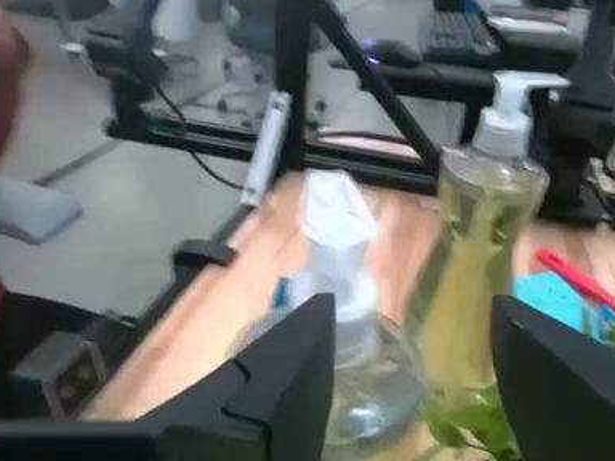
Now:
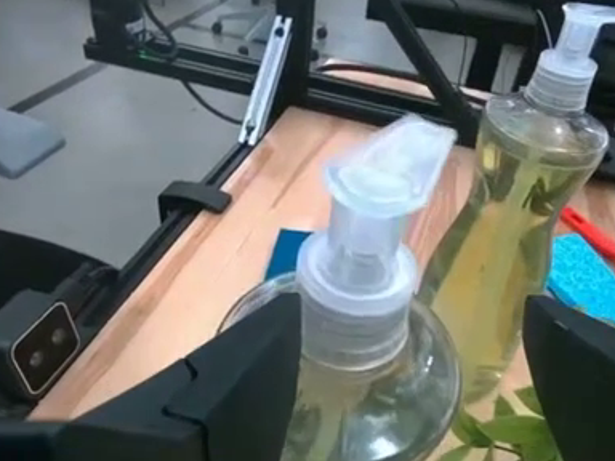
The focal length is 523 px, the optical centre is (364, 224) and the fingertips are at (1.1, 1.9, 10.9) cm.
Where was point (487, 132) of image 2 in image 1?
[446, 178]
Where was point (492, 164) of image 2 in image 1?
[453, 204]
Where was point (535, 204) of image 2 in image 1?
[494, 236]
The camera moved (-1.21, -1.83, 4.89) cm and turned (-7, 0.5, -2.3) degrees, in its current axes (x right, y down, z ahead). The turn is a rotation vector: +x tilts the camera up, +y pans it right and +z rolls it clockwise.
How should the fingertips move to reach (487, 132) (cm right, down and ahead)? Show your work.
Match in image 1: (446, 178)
Lens distortion: small
With the camera's turn undone = (446, 178) rotated by (7, -0.5, 2.3) degrees = (446, 116)
Disparity in x = 446 − 487 = -41 px
Pixels from centre = 446 − 364 = 82 px
Depth = (focal length × move right − pixels from centre × move ahead) ÷ disparity = (523 × (-1.21) − 82 × 4.89) ÷ (-41) = (-632.83 − 400.98) ÷ (-41) = -1033.81 ÷ (-41) = 25.2 cm
Right of the camera = (x − centre x) × depth ÷ focal length = (487 − 364) × 25.2 ÷ 523 = 5.9 cm
Down from the camera = (y − centre y) × depth ÷ focal length = (132 − 224) × 25.2 ÷ 523 = -4.4 cm
Offset = (right, down, depth) − fingertips = (5.9, -4.4, 25.2) − (1.1, 1.9, 10.9) = (4.8, -6.3, 14.3) cm
Between the fingers? no
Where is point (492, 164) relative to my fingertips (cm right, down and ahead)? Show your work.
Match in image 1: (453, 204)
Lens distortion: small
With the camera's turn undone = (453, 204) rotated by (7, -0.5, 2.3) degrees = (451, 143)
Disparity in x = 451 − 492 = -41 px
Pixels from centre = 451 − 364 = 87 px
Depth = (focal length × move right − pixels from centre × move ahead) ÷ disparity = (523 × (-1.21) − 87 × 4.89) ÷ (-41) = (-632.83 − 425.43) ÷ (-41) = -1058.26 ÷ (-41) = 25.8 cm
Right of the camera = (x − centre x) × depth ÷ focal length = (492 − 364) × 25.8 ÷ 523 = 6.3 cm
Down from the camera = (y − centre y) × depth ÷ focal length = (164 − 224) × 25.8 ÷ 523 = -3.0 cm
Offset = (right, down, depth) − fingertips = (6.3, -3.0, 25.8) − (1.1, 1.9, 10.9) = (5.2, -4.9, 14.9) cm
Between the fingers? no
